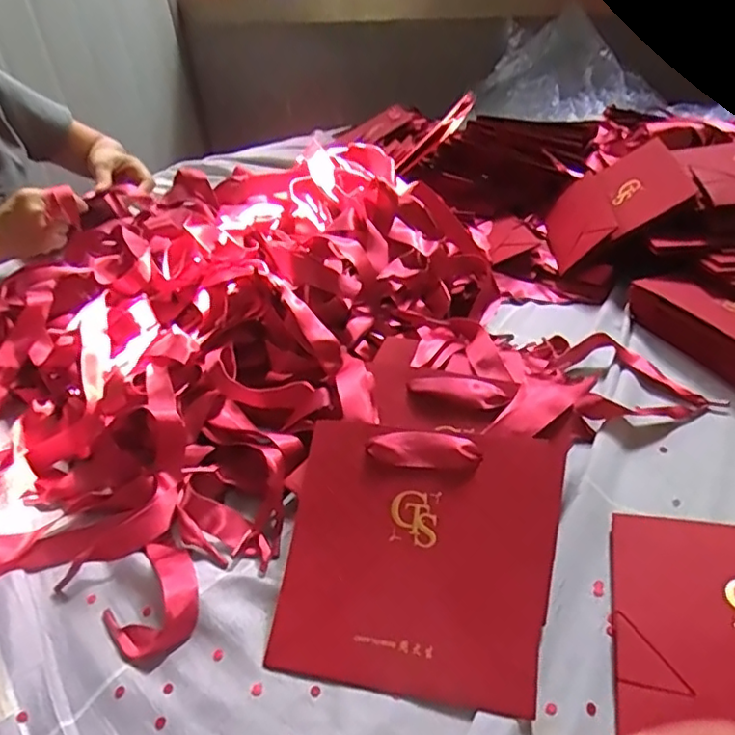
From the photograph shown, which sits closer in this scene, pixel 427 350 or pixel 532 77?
pixel 427 350

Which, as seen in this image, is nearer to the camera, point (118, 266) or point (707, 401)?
point (707, 401)

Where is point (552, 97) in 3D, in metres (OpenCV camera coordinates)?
(0.334, -0.488, 1.097)

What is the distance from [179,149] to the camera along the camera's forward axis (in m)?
1.740

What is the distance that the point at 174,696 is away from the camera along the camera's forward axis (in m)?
0.310

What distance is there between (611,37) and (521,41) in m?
0.173

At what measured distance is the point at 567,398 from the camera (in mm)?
369

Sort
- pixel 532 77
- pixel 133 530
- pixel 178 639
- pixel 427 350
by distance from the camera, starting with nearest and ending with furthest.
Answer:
pixel 178 639 → pixel 133 530 → pixel 427 350 → pixel 532 77

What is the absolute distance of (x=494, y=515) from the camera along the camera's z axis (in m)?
0.332

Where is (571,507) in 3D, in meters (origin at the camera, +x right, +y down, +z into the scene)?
(0.127, 0.088, 0.378)

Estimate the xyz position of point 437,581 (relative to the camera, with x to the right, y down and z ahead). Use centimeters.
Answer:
(3.7, 11.3, 32.0)

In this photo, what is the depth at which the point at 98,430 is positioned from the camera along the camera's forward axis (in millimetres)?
447

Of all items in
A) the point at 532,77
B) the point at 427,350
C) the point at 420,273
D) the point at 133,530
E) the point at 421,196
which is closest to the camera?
the point at 133,530

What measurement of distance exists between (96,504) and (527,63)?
3.734ft

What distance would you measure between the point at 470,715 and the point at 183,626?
15.8cm

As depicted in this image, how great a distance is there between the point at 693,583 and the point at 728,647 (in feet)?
0.121

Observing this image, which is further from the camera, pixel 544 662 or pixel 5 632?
pixel 5 632

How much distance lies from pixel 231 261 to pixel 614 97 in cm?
93.0

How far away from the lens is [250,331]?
0.491m

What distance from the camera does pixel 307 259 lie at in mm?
501

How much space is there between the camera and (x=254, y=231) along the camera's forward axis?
20.72 inches

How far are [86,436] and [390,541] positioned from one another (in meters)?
0.251

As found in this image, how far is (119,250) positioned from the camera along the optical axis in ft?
1.846
